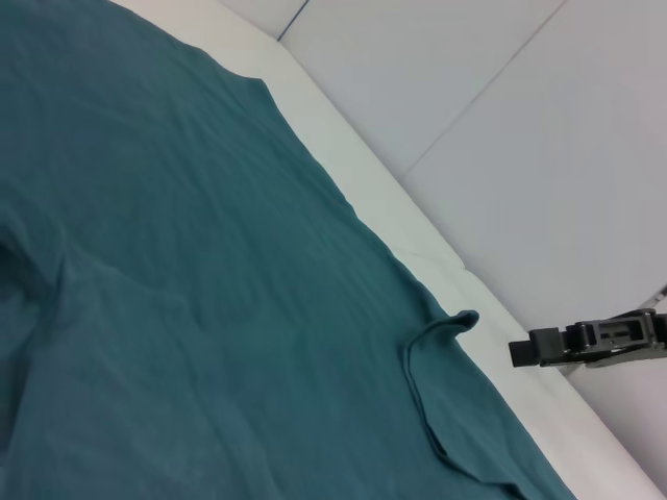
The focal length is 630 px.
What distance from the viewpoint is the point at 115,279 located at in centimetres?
31.5

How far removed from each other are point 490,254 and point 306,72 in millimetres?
472

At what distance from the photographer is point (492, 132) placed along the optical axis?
2.983ft

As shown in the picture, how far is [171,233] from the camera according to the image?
40.0 cm

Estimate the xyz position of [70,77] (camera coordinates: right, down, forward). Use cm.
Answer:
(-18.5, -12.8, 46.4)

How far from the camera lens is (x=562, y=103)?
849mm

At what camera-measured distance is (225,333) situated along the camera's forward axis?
0.36 m

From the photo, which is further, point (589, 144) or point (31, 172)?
point (589, 144)

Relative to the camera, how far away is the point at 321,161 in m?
0.77

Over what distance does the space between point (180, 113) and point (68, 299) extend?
327mm

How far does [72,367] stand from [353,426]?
18.4 centimetres

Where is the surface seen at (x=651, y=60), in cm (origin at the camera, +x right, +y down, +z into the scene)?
(39.7, -23.6, 78.3)

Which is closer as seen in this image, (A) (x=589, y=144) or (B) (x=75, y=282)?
(B) (x=75, y=282)

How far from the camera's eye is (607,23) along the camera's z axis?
2.683ft

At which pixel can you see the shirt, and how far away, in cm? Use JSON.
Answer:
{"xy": [208, 313], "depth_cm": 36.1}

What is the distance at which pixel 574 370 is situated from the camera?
0.82 meters

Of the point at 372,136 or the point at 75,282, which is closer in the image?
the point at 75,282

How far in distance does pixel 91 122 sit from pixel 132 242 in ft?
0.40
